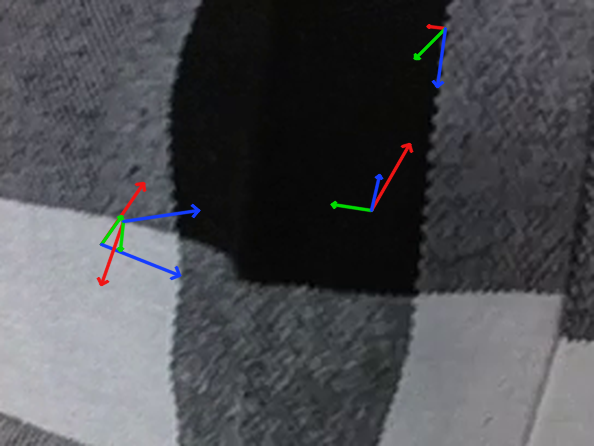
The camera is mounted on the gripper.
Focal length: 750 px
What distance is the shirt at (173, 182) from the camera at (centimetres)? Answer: 10.9 centimeters
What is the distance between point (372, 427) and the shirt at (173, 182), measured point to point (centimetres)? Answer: 4.6 centimeters
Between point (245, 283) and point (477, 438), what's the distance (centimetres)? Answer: 4.0 centimeters
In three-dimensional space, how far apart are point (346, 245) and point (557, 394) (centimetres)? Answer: 3.7 centimeters
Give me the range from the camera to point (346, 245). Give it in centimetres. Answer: 10.2 centimeters
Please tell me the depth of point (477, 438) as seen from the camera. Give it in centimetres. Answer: 10.2 centimeters
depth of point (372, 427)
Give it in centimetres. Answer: 10.5 centimeters
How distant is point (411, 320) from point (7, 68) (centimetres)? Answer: 7.6 centimeters
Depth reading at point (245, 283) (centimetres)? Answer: 10.6 centimeters
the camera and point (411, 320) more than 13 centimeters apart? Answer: no
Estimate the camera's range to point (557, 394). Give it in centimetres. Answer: 10.0 centimeters
